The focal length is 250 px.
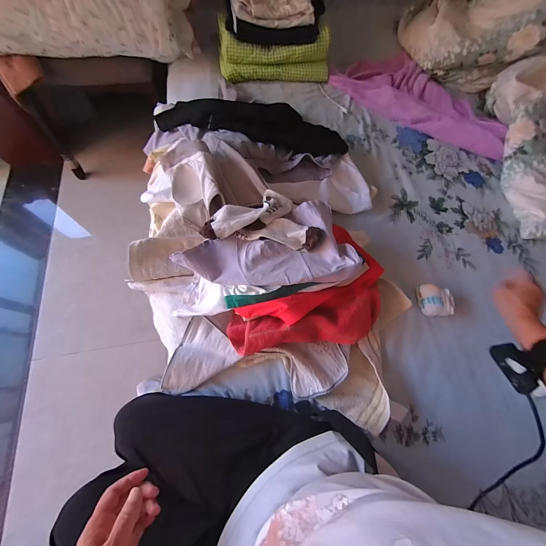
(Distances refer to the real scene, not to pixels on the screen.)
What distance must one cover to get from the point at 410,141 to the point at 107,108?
4.457ft

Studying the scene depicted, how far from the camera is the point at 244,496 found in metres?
0.35

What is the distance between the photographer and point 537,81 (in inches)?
29.03

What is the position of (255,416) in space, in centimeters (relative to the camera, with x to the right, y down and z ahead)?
(-3.7, 30.0, 51.3)

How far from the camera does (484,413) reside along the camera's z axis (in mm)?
505

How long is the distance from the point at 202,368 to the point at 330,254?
34.4 cm

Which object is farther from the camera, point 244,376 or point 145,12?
point 145,12

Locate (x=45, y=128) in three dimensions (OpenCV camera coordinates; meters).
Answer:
(-0.943, -0.598, 1.017)

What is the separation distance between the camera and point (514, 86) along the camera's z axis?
71.1cm

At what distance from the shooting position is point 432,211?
27.27 inches

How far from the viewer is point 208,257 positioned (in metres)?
0.49

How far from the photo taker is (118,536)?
270 millimetres

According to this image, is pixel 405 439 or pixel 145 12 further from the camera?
pixel 145 12

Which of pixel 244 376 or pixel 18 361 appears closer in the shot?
pixel 244 376

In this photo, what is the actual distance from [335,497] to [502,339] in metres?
0.53

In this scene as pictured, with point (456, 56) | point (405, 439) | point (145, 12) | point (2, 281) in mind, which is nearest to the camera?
point (405, 439)

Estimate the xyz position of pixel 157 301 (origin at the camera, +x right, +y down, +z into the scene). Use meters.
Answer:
(-0.291, 0.072, 0.616)

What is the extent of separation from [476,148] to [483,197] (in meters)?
0.17

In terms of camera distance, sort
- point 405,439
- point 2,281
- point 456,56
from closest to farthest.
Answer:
point 405,439, point 456,56, point 2,281

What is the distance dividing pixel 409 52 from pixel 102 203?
1558mm

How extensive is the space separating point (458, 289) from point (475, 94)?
0.77 m

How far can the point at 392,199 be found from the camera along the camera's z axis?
0.70 metres

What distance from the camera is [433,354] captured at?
0.54 metres
